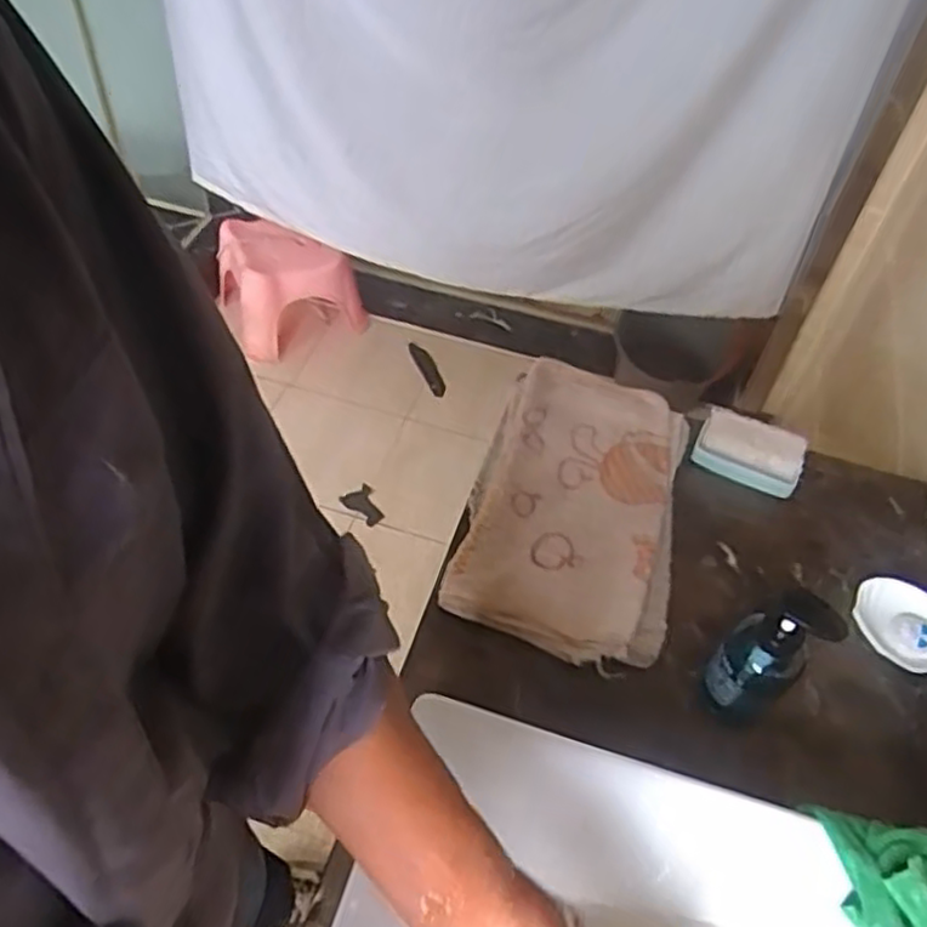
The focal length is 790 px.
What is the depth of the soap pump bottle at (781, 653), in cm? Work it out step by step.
Endpoints: (710, 703), (824, 600)
Real span ≈ 13.6 cm
Apparent span = √((824 - 710)² + (703 - 600)²) = 154 px
Distance = focal length × real span / apparent span = 790 × 13.6 / 154 = 69.8 cm
